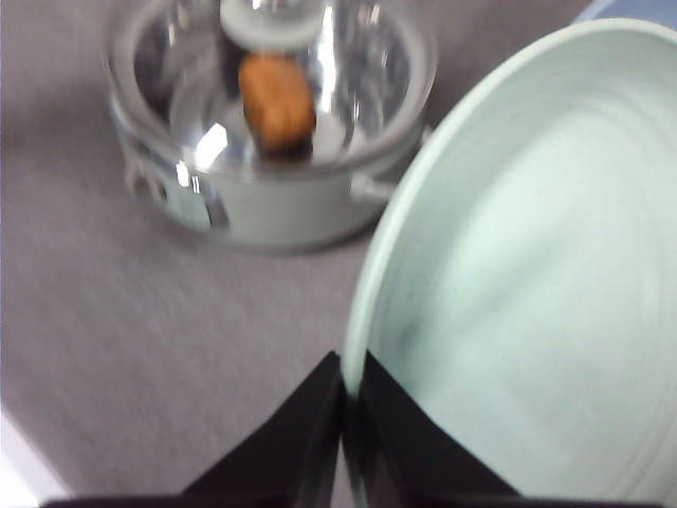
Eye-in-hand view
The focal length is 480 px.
line length the green plate at (528, 275) to the table at (126, 340) (m): 0.332
line length the spot at pixel (14, 29) to the spot at pixel (243, 192) (m): 0.388
line length the spot at pixel (659, 62) to the spot at pixel (263, 73) (m): 0.302
line length the spot at pixel (603, 403) to the spot at pixel (149, 165) (m): 0.297
shallower of the table at (126, 340) and the green plate at (528, 275): green plate
the spot at pixel (263, 73) depth from viewpoint (m): 0.388
the spot at pixel (359, 41) vs the spot at pixel (14, 29) nearer: spot at pixel (359, 41)
